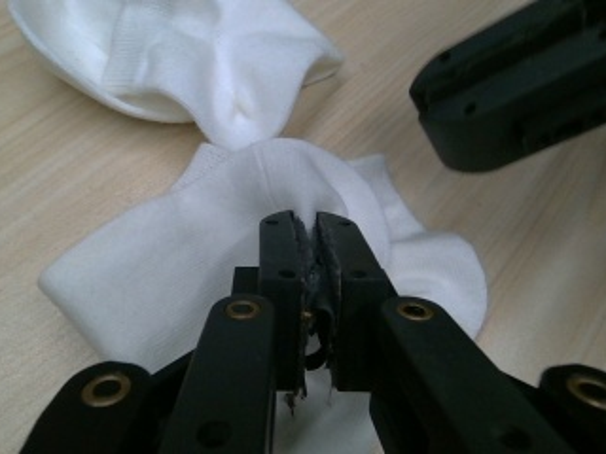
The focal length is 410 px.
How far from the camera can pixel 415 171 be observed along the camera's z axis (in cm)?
14.6

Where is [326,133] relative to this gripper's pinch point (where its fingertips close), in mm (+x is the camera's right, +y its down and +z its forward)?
(8, -41, 34)

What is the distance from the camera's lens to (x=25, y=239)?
113 millimetres

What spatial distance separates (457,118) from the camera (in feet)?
0.321

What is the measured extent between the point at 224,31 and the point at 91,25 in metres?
0.049

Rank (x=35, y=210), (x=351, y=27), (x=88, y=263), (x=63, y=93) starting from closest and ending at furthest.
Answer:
(x=88, y=263), (x=35, y=210), (x=63, y=93), (x=351, y=27)

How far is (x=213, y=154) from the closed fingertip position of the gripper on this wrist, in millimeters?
43

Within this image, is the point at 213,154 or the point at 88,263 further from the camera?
the point at 213,154

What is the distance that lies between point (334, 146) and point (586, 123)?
0.073 metres

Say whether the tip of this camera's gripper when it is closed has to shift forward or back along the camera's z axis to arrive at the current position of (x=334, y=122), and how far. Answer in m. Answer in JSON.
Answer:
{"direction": "forward", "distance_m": 0.037}

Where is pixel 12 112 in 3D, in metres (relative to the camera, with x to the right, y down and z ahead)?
(-0.099, -0.039, 0.132)

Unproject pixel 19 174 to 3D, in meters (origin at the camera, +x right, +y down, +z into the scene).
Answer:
(-0.089, -0.016, 0.122)

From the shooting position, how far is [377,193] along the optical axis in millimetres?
136

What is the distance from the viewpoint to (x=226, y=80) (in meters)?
0.139

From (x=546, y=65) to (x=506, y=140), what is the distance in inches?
0.68

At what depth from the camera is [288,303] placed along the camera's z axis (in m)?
0.074

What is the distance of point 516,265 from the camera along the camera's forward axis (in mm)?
134

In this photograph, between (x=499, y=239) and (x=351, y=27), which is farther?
(x=351, y=27)

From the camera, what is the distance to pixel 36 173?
0.123m

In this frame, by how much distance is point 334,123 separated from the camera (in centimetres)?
15.0

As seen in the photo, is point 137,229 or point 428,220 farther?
point 428,220

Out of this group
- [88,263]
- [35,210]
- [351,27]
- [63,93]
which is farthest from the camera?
[351,27]

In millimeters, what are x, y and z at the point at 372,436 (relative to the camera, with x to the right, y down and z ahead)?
(15, 46, 90)

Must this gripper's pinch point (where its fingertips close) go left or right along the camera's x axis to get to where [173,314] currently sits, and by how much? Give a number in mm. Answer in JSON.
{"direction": "left", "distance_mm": 30}

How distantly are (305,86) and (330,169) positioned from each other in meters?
0.058

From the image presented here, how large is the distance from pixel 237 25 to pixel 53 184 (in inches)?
3.40

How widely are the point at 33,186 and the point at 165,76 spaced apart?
0.054m
